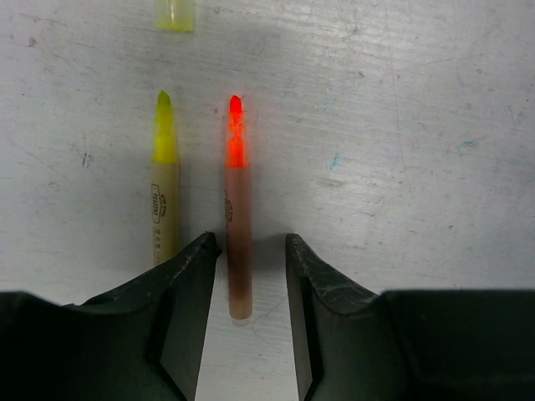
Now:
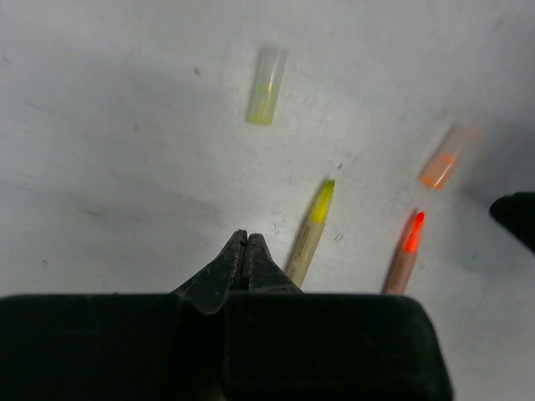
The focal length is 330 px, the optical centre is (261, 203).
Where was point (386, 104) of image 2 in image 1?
out of view
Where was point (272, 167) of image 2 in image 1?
out of view
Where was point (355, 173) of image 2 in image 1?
[63, 48]
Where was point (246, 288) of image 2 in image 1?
on the gripper
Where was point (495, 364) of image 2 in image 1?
hidden
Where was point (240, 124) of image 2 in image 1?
out of view
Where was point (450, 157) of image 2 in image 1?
out of view
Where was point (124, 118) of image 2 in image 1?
out of view
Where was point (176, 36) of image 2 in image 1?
out of view
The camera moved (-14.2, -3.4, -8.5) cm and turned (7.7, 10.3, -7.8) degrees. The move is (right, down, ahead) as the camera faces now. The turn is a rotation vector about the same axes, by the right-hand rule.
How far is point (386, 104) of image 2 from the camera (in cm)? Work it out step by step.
In image 1: out of view, so can't triangulate
Depth by eye ~ 18.7 cm
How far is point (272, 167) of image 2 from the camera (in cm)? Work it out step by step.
In image 1: out of view, so can't triangulate
Depth by eye ~ 18.8 cm
